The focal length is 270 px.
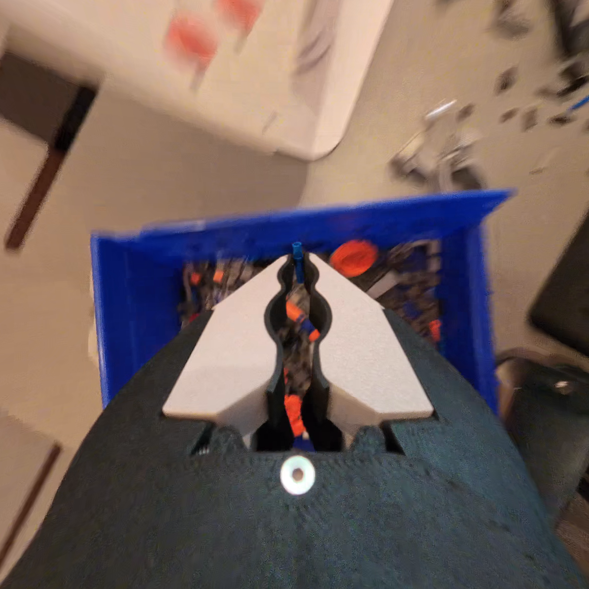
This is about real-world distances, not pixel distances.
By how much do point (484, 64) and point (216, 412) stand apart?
383mm

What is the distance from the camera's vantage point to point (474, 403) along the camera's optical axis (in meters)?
0.065

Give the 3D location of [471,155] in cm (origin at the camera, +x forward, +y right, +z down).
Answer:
(26.6, 17.7, -13.9)

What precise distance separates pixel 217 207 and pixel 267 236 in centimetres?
10.1

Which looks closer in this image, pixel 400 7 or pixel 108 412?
pixel 108 412

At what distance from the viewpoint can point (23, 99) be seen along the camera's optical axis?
0.959ft

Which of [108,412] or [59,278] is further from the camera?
[59,278]

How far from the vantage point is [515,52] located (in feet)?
0.847

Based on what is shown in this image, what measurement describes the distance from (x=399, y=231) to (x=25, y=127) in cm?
40.4

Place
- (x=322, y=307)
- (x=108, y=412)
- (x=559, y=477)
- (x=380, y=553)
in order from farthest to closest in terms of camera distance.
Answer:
1. (x=559, y=477)
2. (x=322, y=307)
3. (x=108, y=412)
4. (x=380, y=553)

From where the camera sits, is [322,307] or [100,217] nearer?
[322,307]

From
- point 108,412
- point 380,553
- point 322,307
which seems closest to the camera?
point 380,553

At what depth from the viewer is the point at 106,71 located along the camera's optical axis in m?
0.284

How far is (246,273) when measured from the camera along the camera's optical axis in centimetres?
27.1

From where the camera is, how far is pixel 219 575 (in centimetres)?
4.0

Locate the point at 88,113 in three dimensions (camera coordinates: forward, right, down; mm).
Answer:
(289, -219, -193)

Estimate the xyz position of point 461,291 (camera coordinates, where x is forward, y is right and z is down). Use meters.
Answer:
(0.237, 0.147, -0.003)

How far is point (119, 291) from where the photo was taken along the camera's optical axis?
0.668ft

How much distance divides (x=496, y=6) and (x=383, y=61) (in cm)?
12.1

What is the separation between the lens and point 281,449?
26.4cm

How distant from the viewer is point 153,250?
226 millimetres

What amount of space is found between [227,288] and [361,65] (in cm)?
26.1

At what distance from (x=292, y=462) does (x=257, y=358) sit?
0.100 feet
